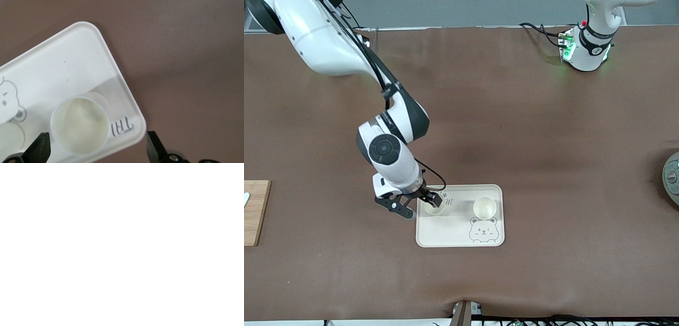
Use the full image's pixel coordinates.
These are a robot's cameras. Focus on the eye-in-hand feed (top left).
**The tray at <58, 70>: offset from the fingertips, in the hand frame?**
Using the gripper's own axes, the move from the fingertips to the tray at <58, 70> is 78 millimetres to the left, 53 millimetres up and 129 millimetres forward.

